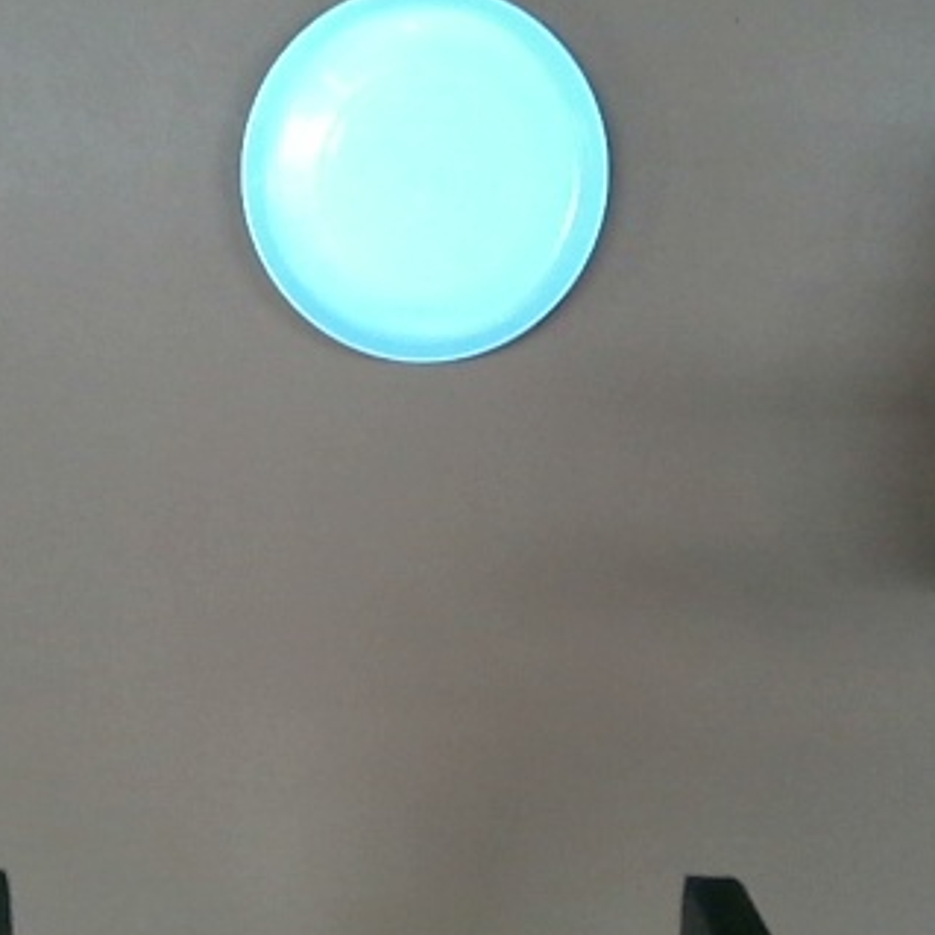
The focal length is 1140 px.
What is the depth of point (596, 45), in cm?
57.2
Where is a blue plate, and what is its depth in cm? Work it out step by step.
Position in the image: (423, 133)
Edge pixels: (292, 304), (555, 40)
Apparent size = √((555 - 292)² + (304 - 40)²) = 373 px
Physical size ≈ 18.5 cm
Distance = focal length · physical size / apparent size = 1140 · 18.5 / 373 = 56.5 cm
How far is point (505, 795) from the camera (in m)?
0.674
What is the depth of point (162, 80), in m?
0.581
